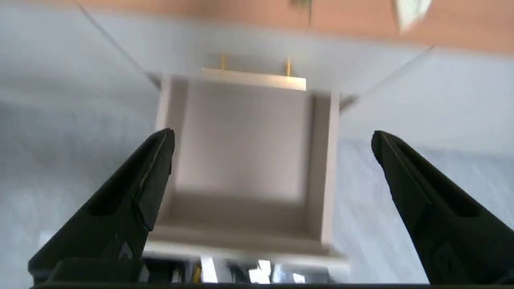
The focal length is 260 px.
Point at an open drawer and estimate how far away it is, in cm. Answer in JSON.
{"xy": [244, 152], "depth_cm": 65.9}
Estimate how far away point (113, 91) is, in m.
0.579
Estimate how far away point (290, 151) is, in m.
0.663
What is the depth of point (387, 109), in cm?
56.5
